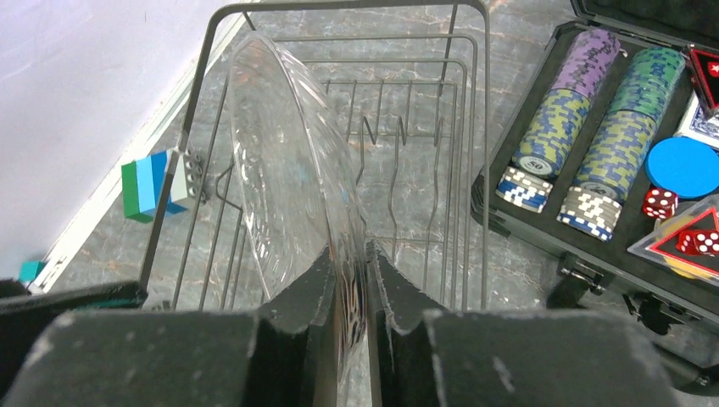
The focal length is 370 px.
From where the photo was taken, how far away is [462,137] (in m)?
0.38

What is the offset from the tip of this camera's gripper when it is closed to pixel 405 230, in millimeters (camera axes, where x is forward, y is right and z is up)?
(219, 50, -9)

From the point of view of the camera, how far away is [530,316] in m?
0.03

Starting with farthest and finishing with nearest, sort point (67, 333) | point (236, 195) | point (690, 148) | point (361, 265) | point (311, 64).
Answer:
point (311, 64) → point (236, 195) → point (690, 148) → point (361, 265) → point (67, 333)

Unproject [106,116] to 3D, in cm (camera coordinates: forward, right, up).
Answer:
(46.3, -32.0, 11.2)

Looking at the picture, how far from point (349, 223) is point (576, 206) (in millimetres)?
225

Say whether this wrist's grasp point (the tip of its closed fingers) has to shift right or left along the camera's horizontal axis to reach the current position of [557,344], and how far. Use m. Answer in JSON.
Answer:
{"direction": "right", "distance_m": 0.019}

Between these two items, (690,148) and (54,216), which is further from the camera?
(54,216)

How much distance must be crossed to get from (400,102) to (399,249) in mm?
165

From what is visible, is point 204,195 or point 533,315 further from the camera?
point 204,195

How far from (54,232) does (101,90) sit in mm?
202

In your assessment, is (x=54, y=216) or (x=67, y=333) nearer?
(x=67, y=333)

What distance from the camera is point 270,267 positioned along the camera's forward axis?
21.3 cm

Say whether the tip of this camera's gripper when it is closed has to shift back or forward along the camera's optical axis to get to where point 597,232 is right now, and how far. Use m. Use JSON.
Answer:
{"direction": "forward", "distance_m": 0.120}

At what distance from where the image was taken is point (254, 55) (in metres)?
0.16

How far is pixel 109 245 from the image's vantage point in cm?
42.3

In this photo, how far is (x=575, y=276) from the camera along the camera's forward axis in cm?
28.4

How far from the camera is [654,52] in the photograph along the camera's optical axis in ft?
1.01

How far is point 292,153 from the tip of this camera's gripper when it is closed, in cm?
6.1

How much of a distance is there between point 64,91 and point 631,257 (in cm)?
58.1

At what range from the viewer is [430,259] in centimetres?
35.6

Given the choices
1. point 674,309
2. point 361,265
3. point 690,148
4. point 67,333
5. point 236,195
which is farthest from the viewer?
point 236,195

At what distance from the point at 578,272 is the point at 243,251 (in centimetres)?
31.3

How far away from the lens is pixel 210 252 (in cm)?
38.4

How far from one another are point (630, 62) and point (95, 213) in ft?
1.92

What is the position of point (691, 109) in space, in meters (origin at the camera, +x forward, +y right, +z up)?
(0.293, 0.269, 0.077)

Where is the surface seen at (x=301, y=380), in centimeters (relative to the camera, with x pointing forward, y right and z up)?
(5.6, -0.9, -2.7)
